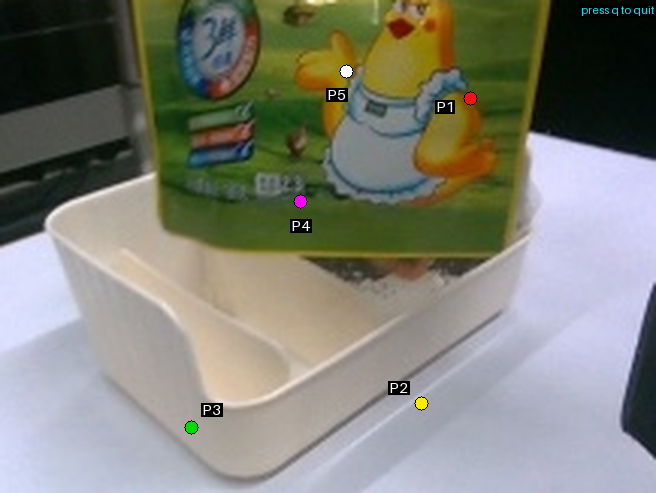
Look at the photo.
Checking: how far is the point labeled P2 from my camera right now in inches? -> The depth is 12.6 inches.
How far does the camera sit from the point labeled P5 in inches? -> That's 9.8 inches.
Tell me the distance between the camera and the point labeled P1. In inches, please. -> It's roughly 9.8 inches from the lens.
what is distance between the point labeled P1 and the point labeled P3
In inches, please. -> Roughly 6.7 inches.
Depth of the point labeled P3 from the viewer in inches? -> Maybe 10.5 inches.
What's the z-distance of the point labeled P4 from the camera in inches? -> It's 10.7 inches away.
